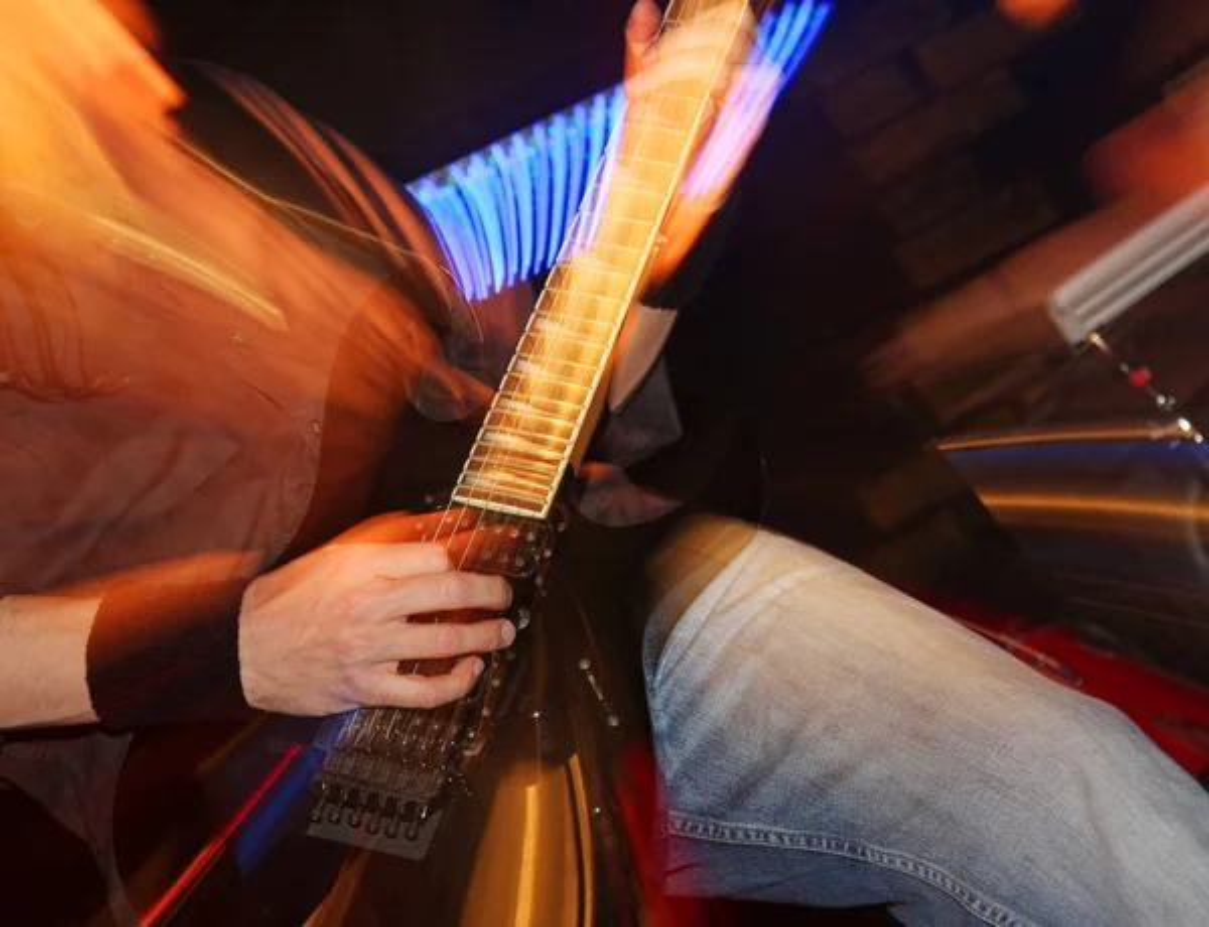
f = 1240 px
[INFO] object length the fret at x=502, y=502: 0.055 meters
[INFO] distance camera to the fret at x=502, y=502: 0.726 meters
